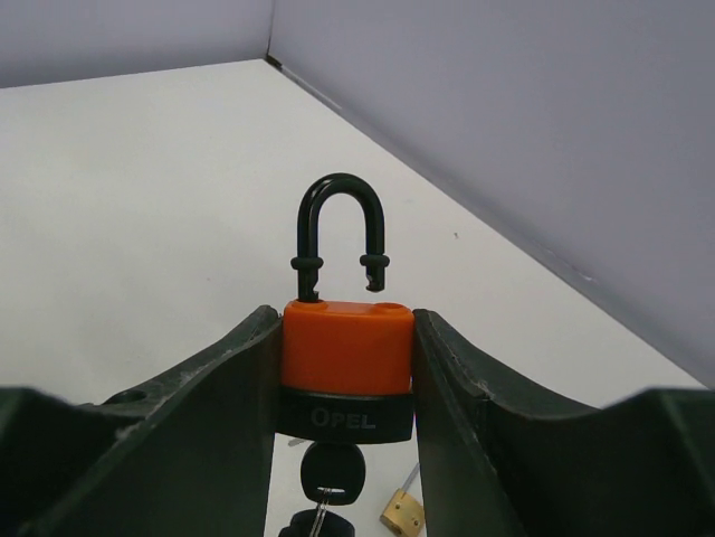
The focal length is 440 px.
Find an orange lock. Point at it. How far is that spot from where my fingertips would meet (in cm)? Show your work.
Where the fingertips would meet: at (347, 320), depth ≈ 14.9 cm
Orange lock: at (346, 377), depth ≈ 13.5 cm
Forward = object depth - fingertip depth = 13.5 - 14.9 = -1.4 cm
Right of the fingertips ≈ 0.0 cm
Down from the fingertips ≈ 1.6 cm
Distance = √(forward² + right² + down²) = √((-1.4)² + 0.0² + 1.6²) = 2.1 cm
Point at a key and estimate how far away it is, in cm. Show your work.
Pixel: (331, 467)
Edges: (300, 472), (365, 476)
Span in the image = √((365 - 300)² + (476 - 472)²) = 65 px
True span ≈ 2.1 cm
Distance from the camera = focal length · true span / span in the image = 440 · 2.1 / 65 = 14.2 cm
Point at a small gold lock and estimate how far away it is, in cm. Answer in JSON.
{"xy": [403, 515], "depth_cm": 33.2}
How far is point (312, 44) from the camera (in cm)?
80.1
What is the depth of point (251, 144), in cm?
63.6
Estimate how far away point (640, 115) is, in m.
0.52
